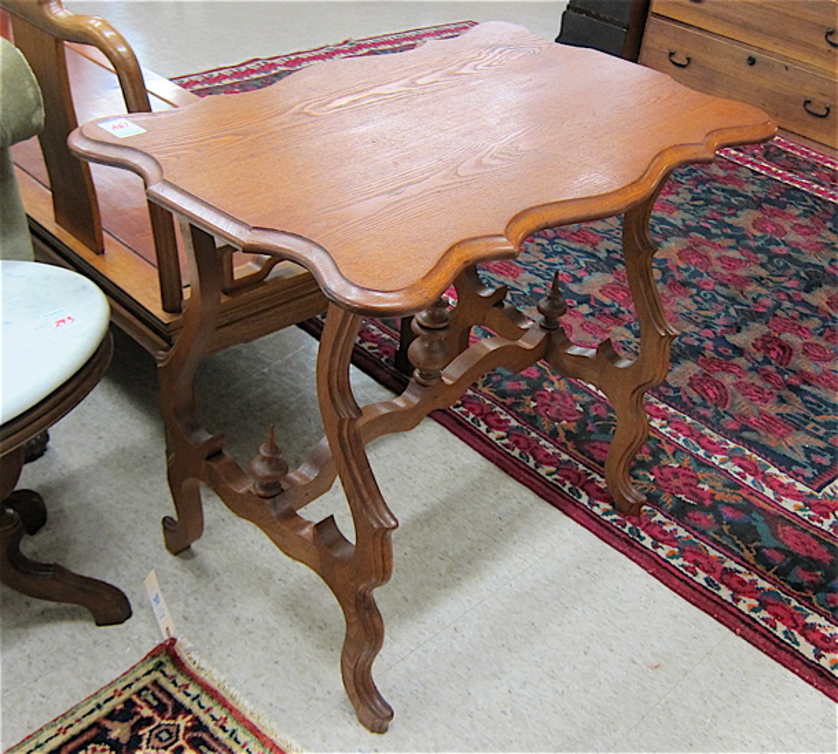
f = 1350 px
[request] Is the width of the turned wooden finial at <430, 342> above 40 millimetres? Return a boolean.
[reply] true
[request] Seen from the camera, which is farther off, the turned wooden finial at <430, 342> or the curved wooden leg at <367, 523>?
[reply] the turned wooden finial
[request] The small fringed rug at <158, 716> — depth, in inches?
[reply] 82.4 inches
